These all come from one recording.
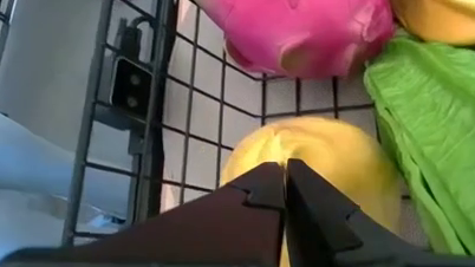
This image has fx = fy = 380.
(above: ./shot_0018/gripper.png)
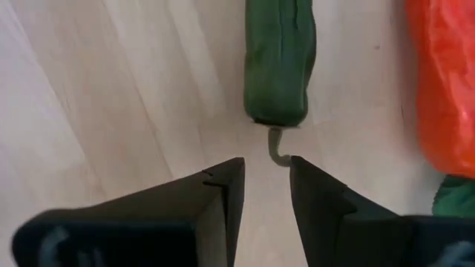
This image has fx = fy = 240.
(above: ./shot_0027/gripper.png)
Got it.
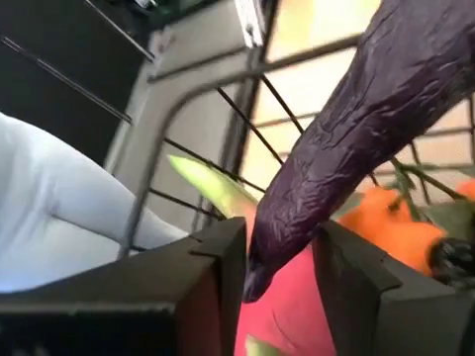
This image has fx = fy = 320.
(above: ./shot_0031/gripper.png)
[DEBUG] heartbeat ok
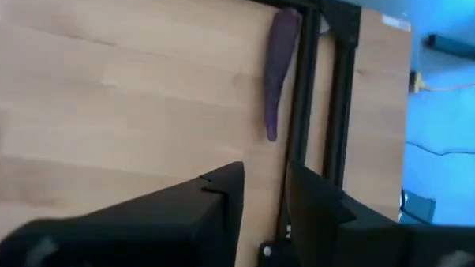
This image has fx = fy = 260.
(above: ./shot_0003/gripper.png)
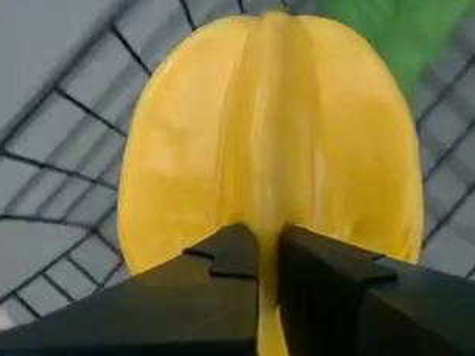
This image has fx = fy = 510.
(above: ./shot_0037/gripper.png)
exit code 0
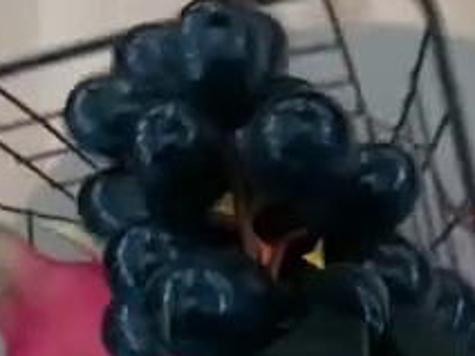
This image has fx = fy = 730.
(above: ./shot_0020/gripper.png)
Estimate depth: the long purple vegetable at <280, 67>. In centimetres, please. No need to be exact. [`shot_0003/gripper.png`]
It's about 31 centimetres away.
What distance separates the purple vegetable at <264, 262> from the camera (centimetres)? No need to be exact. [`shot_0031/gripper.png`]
It's roughly 10 centimetres from the lens.
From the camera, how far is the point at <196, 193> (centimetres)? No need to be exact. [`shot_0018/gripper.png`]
27 centimetres from the camera.
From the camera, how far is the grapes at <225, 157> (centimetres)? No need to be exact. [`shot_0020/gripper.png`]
Estimated at 12 centimetres.
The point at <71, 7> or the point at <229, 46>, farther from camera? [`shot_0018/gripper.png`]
That's the point at <71, 7>.
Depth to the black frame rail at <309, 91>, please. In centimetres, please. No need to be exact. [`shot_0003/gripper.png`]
Its depth is about 32 centimetres.
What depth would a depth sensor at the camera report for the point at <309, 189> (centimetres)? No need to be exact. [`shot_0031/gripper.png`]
It's 9 centimetres away.
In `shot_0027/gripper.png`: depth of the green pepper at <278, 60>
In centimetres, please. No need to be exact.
Approximately 10 centimetres.
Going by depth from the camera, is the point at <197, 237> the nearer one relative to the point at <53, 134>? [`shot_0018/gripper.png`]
yes
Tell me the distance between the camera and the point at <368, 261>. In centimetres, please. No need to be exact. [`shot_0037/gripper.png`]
It's 7 centimetres away.
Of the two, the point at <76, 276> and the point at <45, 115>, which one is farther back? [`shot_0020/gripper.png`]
My answer is the point at <45, 115>.
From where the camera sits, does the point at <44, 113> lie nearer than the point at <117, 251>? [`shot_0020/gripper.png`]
no
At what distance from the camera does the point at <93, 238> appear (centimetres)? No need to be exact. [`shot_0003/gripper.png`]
The depth is 3 centimetres.
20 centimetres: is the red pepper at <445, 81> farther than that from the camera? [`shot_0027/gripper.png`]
no
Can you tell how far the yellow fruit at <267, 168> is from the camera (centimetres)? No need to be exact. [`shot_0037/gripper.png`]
Approximately 12 centimetres.
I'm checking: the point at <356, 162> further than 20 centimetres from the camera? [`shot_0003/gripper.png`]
yes
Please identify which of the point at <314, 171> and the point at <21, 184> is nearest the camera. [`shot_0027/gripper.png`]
It's the point at <314, 171>.
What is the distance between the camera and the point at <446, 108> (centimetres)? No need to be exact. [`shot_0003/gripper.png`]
Looks like 111 centimetres.
